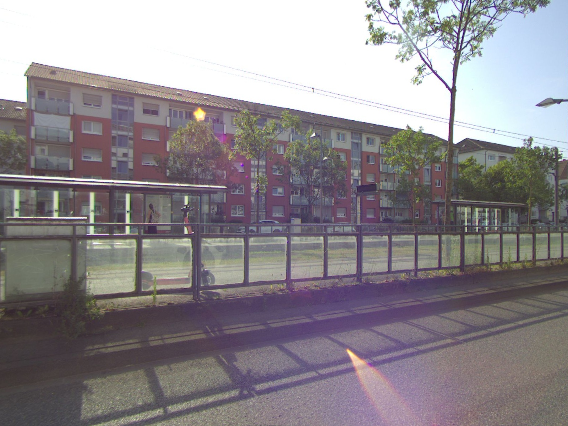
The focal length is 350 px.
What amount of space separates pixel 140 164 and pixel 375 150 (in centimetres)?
3448

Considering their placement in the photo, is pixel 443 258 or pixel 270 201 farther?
pixel 270 201

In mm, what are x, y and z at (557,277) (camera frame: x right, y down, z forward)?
(6184, 1412, 8102)

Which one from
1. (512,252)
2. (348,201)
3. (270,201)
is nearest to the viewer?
(512,252)

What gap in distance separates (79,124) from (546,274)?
38.4 metres

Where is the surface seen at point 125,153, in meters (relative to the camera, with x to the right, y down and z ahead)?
(-16.80, -6.02, 36.44)

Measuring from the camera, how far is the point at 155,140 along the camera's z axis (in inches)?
1490

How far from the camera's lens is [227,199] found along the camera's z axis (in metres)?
42.0

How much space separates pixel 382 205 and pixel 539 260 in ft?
156

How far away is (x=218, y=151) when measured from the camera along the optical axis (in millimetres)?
27065

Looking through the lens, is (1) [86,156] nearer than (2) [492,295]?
No

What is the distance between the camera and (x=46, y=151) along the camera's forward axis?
33697 millimetres

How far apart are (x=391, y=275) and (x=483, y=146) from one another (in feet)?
244

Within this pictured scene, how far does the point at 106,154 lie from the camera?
3537 cm

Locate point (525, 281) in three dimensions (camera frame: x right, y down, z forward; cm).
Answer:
(499, 137, 739)

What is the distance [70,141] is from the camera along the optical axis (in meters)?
33.8

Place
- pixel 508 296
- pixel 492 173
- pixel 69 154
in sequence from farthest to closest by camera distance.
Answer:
pixel 492 173, pixel 69 154, pixel 508 296

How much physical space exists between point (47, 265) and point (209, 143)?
25261 millimetres

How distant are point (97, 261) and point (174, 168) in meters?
26.9

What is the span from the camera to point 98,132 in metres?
35.0

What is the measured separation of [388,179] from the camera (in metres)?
55.5

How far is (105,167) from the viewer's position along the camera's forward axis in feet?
116

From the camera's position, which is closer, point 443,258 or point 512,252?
point 443,258
